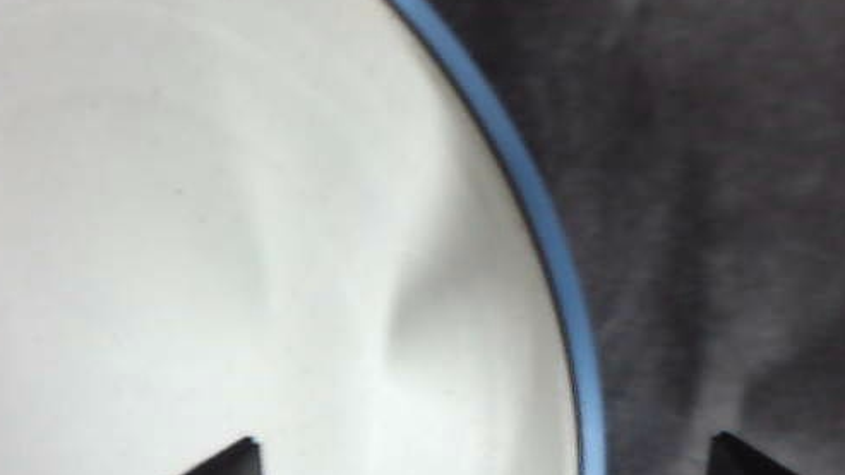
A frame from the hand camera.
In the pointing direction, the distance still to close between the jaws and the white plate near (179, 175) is 4.9 cm.
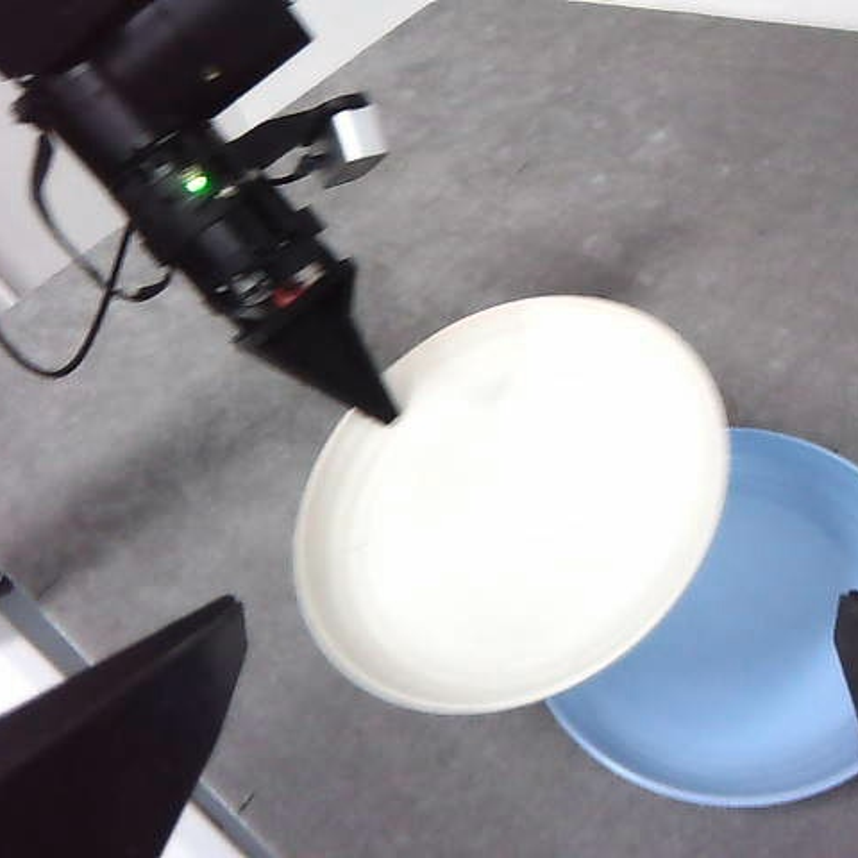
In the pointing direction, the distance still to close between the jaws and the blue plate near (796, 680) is 20.5 cm.
